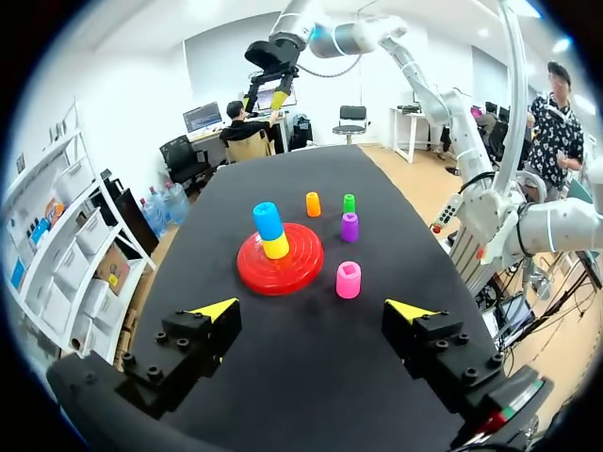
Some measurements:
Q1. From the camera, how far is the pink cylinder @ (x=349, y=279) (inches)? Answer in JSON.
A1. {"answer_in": 11.0}

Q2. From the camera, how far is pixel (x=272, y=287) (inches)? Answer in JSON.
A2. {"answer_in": 12.6}

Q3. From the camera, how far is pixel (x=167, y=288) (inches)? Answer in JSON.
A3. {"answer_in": 13.7}

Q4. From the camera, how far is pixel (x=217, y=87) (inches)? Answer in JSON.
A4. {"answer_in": 98.3}

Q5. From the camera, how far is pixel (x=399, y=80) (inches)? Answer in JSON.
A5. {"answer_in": 101.4}

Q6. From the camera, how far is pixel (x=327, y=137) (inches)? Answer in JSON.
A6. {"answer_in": 127.7}

